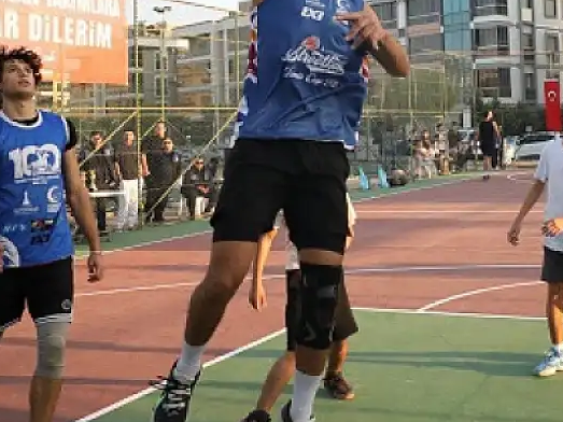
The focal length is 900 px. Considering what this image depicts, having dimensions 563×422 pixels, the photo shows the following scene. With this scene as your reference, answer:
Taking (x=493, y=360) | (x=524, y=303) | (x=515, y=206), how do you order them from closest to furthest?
(x=493, y=360) → (x=524, y=303) → (x=515, y=206)

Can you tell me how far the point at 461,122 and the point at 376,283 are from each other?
107ft

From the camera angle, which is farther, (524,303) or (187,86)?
(187,86)

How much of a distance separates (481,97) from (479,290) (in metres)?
66.8

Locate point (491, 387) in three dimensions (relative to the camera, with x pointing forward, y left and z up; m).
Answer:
(6.91, -1.63, -1.34)

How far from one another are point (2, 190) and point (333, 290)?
2.25 m

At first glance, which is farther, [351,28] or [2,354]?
[2,354]

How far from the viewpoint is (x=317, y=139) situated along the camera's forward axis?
4.09m

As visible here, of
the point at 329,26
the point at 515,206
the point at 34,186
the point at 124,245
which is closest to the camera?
the point at 329,26

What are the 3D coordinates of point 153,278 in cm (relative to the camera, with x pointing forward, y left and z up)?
(1337, 176, -91)

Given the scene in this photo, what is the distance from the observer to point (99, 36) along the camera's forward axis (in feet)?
60.9

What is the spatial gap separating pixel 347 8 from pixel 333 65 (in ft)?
0.96

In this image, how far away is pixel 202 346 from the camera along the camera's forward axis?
431 cm

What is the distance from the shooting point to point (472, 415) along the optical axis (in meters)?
6.30

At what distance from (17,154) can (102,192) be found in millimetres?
13531

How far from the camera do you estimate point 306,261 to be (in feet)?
13.9

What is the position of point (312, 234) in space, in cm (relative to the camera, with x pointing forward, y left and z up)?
(421, -16, -10)

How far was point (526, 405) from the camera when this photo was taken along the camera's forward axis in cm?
639

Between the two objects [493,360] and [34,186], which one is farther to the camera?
[493,360]

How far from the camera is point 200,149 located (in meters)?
23.0

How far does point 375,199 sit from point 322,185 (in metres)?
22.2

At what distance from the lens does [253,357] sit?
8.37 m

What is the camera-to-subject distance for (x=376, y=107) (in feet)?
105
